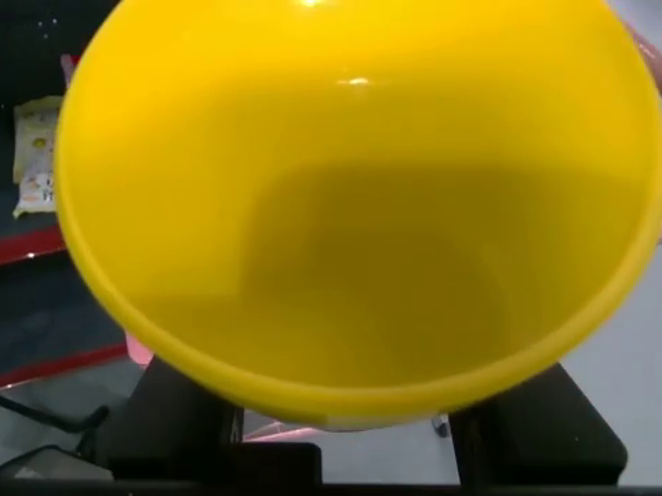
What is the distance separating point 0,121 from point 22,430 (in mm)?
656

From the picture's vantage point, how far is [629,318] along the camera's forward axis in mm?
1401

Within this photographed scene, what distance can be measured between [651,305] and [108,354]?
5.017 feet

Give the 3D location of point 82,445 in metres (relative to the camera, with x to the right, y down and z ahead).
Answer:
(-0.509, 0.406, 0.903)

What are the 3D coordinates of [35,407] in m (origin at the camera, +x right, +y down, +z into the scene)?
(-0.662, 0.357, 0.980)

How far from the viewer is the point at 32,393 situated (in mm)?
989

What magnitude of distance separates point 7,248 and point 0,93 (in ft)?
0.998

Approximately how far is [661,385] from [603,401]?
0.190m

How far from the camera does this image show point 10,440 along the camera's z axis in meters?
0.944

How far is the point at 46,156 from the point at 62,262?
41.1cm

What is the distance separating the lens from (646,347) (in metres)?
1.355

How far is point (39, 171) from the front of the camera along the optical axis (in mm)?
706

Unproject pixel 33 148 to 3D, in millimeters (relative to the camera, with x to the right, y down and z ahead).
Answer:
(-494, -166, 729)

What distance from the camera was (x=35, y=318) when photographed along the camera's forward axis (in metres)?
0.981

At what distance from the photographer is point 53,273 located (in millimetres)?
1023

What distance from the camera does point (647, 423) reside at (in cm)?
123.3

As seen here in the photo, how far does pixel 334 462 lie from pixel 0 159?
3.032ft

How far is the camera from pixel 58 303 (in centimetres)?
100.3
